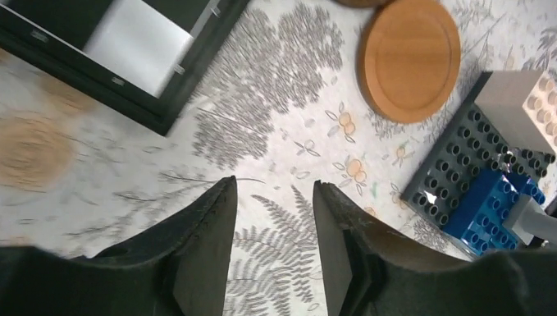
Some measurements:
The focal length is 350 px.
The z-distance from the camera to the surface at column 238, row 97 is 212 millimeters.
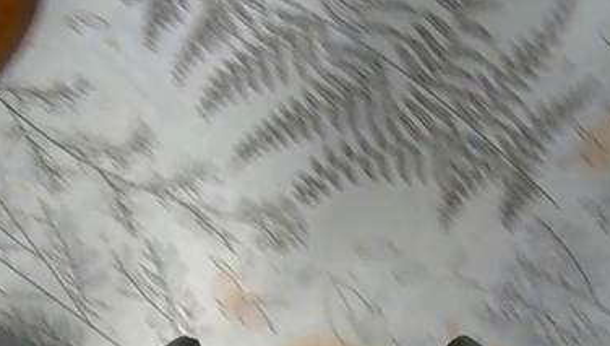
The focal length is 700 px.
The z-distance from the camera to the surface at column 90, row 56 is 220 millimeters.
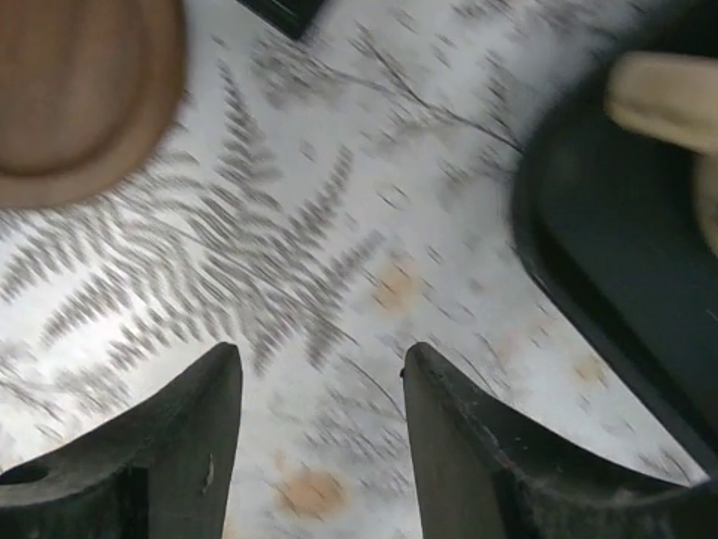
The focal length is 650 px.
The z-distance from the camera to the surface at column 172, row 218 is 192 millimeters.
